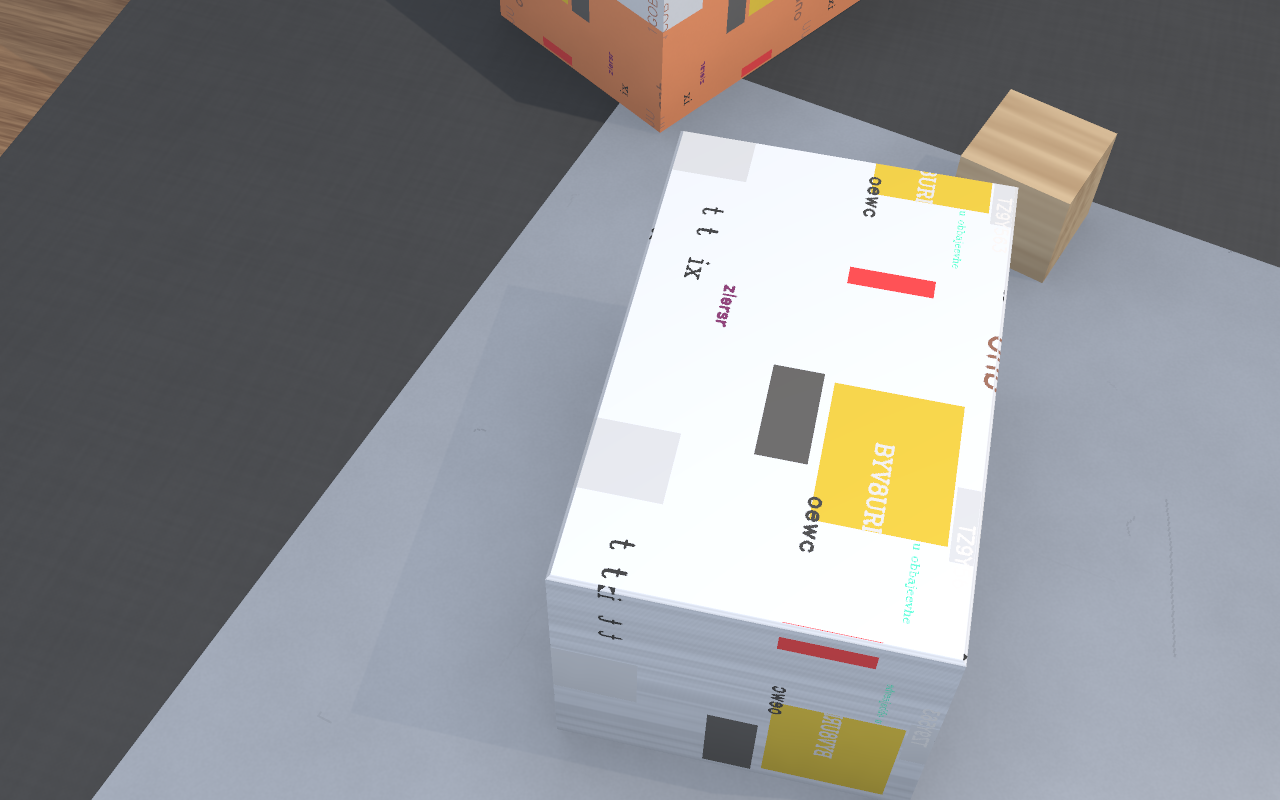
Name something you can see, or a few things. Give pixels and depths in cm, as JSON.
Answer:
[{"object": "block", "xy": [1042, 172], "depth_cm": 38.8}]

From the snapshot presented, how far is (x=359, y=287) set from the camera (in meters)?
0.40

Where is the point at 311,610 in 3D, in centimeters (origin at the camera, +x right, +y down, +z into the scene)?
(-7.6, 4.9, 34.5)

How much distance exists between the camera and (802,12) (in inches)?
17.87

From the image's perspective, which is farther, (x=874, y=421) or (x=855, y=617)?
(x=874, y=421)

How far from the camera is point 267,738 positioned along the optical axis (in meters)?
0.33

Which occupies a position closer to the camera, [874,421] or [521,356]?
[874,421]

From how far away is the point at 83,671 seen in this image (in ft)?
1.10

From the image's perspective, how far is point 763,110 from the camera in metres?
0.45

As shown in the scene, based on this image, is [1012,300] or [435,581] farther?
[1012,300]

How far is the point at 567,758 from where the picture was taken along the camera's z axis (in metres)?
0.33

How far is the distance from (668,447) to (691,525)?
0.02 metres

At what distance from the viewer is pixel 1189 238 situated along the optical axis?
16.42 inches

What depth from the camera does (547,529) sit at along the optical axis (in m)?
0.36

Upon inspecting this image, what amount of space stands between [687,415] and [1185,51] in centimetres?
25.7

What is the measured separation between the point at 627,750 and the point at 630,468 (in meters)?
0.07

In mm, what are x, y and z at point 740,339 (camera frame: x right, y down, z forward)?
(21, -12, 307)

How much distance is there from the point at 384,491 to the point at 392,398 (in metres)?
0.03
